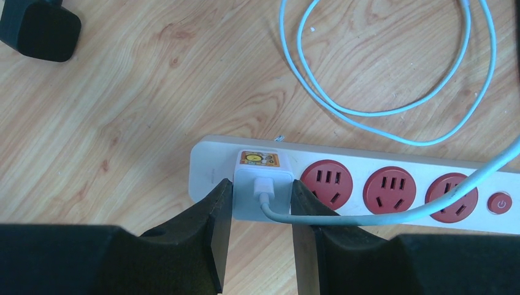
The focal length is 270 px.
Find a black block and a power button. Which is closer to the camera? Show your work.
Black block: at (39, 27), depth ≈ 15.8 cm
Power button: at (499, 203), depth ≈ 18.3 cm
Depths: 15.8 < 18.3
Closer to the camera: black block
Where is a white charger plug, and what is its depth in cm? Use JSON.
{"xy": [260, 166], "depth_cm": 13.8}
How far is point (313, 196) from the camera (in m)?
0.12
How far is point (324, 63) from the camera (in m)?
0.19
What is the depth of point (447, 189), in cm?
18.1
